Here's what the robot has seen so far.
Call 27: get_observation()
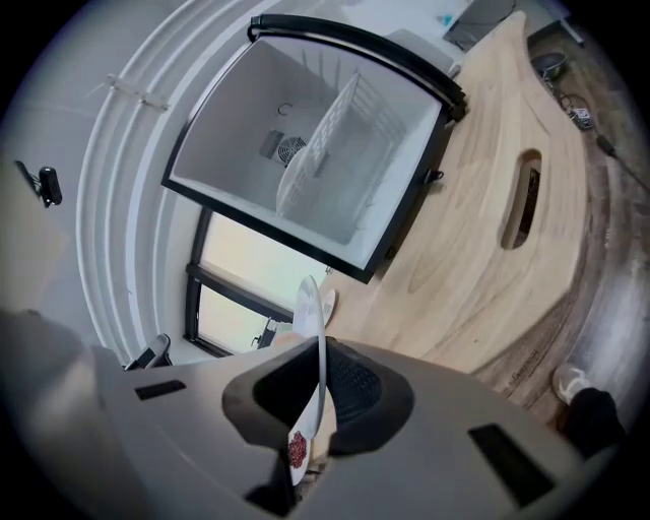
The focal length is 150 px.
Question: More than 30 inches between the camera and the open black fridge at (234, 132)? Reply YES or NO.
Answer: NO

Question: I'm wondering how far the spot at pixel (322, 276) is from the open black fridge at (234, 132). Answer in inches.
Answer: 39.8

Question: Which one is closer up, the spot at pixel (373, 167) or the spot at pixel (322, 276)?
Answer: spot at pixel (373, 167)

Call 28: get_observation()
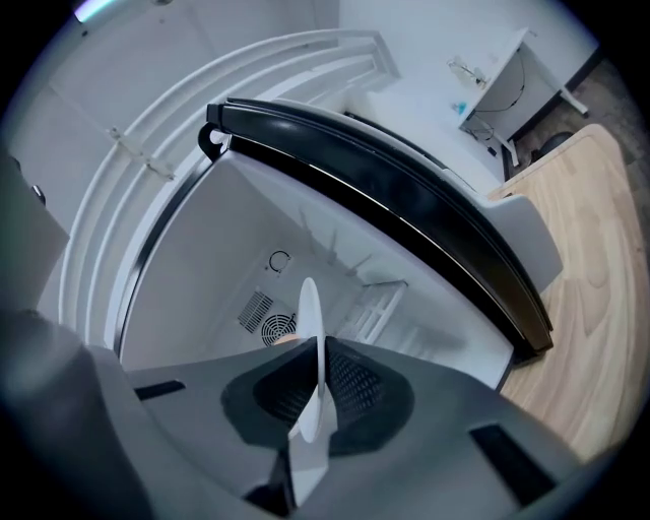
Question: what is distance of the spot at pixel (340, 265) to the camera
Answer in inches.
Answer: 9.7

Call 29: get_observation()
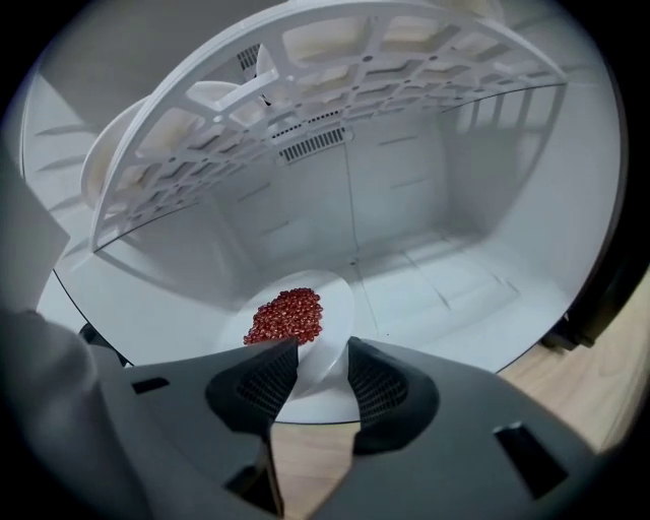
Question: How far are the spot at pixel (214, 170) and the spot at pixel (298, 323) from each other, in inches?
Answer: 6.8

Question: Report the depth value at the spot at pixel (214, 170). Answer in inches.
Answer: 4.5

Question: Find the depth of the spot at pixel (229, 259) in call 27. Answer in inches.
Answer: 44.8

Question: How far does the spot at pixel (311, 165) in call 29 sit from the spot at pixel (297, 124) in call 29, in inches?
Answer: 3.2

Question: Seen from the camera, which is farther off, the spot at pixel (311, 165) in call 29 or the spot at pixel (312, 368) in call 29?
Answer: spot at pixel (311, 165) in call 29

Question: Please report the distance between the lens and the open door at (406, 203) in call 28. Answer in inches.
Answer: 3.7

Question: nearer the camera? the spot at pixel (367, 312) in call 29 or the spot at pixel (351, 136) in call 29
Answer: spot at pixel (367, 312) in call 29

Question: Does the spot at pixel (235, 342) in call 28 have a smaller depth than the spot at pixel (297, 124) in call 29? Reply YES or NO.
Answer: NO

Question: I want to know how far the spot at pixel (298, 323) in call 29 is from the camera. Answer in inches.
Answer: 6.0

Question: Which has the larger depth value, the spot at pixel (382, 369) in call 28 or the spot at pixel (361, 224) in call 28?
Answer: spot at pixel (361, 224) in call 28

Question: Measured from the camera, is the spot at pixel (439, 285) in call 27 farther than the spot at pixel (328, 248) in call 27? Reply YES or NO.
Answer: NO

